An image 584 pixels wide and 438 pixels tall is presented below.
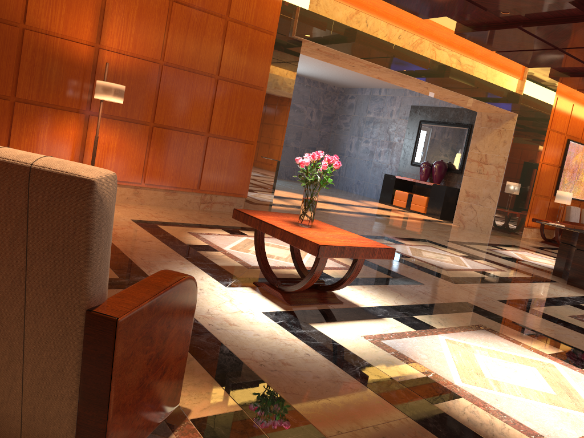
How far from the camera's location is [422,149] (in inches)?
570

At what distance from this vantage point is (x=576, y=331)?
443 cm

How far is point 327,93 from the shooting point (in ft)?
57.3

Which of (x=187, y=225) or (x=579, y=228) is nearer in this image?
(x=187, y=225)

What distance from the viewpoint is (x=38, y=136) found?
5.83 m

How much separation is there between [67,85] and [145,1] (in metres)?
1.42

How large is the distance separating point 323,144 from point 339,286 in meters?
14.2

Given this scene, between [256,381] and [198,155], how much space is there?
498 centimetres

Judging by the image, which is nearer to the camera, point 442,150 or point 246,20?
point 246,20

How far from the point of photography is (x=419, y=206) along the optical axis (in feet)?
44.0

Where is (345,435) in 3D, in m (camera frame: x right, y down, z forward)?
(0.22, 0.97, 2.08)

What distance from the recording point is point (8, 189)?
4.57 ft

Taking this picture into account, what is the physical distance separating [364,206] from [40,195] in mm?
11470

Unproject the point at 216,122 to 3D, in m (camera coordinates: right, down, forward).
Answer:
(-1.06, -1.06, 7.07)

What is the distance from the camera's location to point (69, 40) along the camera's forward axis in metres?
5.84

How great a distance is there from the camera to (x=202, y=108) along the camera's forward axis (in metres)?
6.91

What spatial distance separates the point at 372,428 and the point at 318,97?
1576cm

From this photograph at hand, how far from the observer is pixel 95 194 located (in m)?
1.34

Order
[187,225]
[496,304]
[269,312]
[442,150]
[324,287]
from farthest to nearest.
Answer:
[442,150] > [187,225] > [496,304] > [324,287] > [269,312]

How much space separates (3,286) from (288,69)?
6.59 m

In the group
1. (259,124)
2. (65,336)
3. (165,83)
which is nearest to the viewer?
(65,336)

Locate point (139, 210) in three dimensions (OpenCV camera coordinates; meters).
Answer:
(-1.90, 0.14, 6.30)

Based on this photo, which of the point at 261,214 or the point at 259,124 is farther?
the point at 259,124
